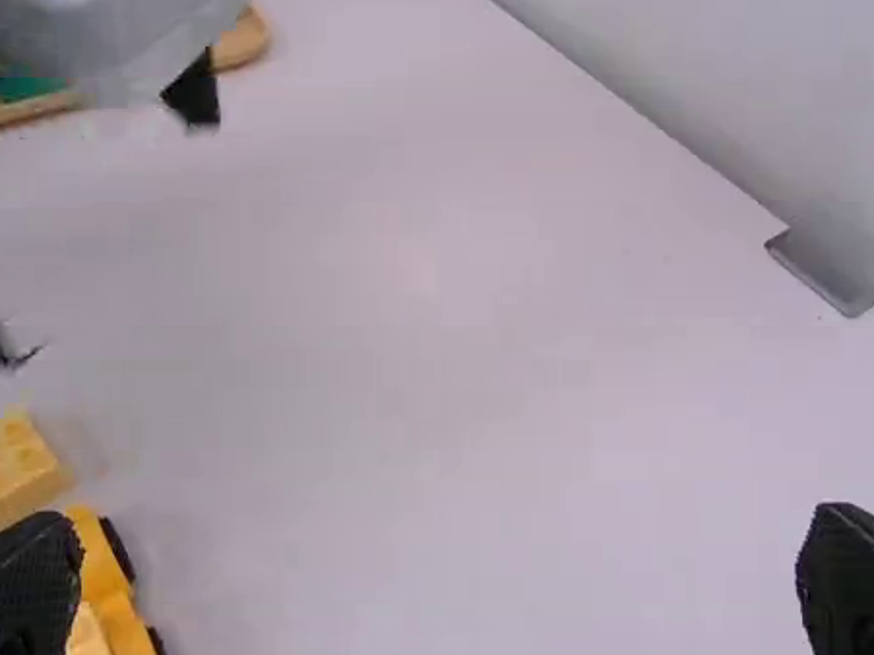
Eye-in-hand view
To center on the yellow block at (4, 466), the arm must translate left.
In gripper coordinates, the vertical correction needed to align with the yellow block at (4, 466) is 0.128 m down.
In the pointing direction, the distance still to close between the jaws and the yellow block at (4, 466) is 0.166 m.
